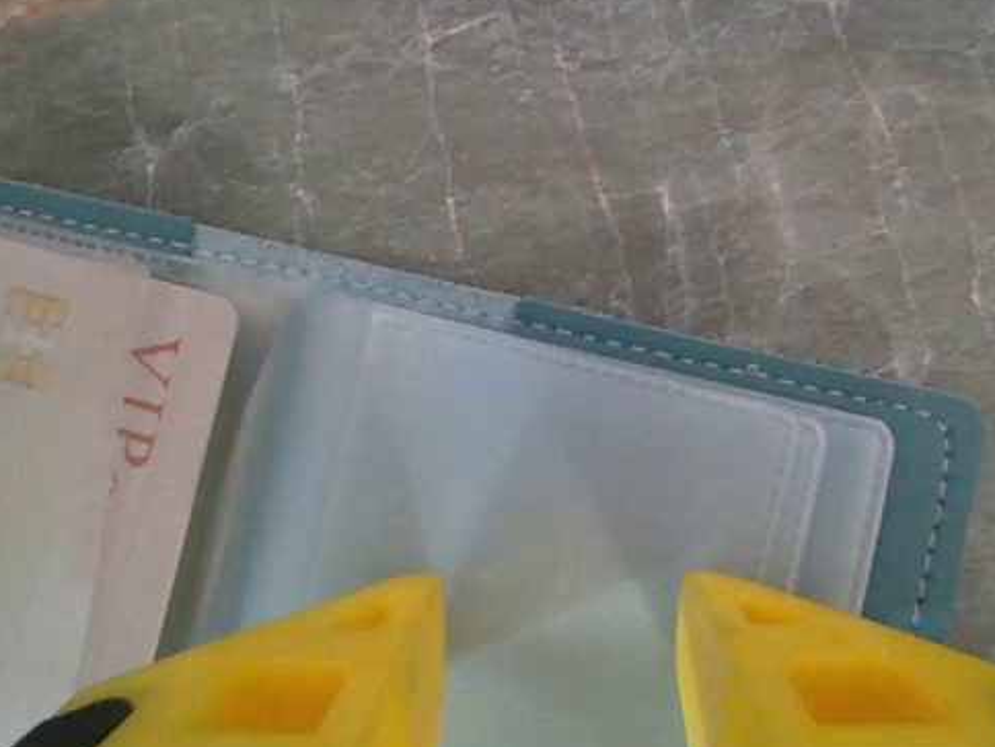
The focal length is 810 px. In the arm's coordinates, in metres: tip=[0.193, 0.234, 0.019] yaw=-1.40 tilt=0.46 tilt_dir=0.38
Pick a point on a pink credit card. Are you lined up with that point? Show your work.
Pink credit card: pixel (19, 480)
Where the gripper would land: (567, 600)
Error right in the picture ≈ -0.067 m
Error up in the picture ≈ 0.015 m
Picture right, in the arm's axes = (cos(yaw), sin(yaw)) = (cos(-1.40), sin(-1.40)) = (0.170, -0.985)
Picture up, in the arm's axes = (-sin(yaw), cos(yaw)) = (0.985, 0.170)
Move = error right * picture right + error up * picture up = -0.067 * (0.170, -0.985) + 0.015 * (0.985, 0.170) = (0.003, 0.069) m
Goal = tip + move = (0.193, 0.234) + (0.003, 0.069) = (0.196, 0.303) m
Distance to move = sqrt(0.003^2 + 0.069^2) = 0.069 m
Lined up (within 0.02 m)? 0.069 >= 0.02, so no
